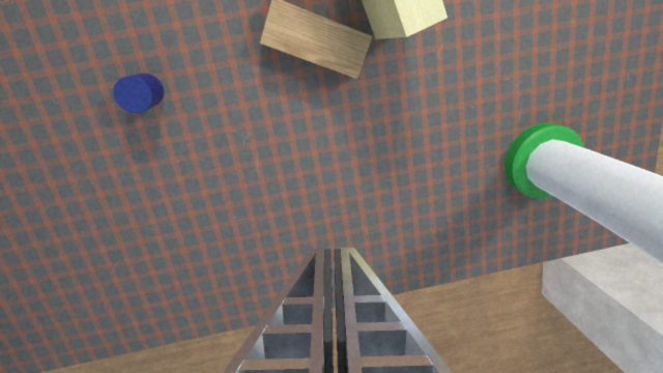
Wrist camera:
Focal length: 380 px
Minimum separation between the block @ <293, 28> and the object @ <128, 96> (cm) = 10.9
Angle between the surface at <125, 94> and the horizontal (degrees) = 0
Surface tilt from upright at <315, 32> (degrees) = 90
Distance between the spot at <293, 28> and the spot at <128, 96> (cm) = 16.4
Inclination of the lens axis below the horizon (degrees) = 69
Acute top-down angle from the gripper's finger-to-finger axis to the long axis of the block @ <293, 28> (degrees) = 21
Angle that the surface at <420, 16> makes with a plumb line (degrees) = 90
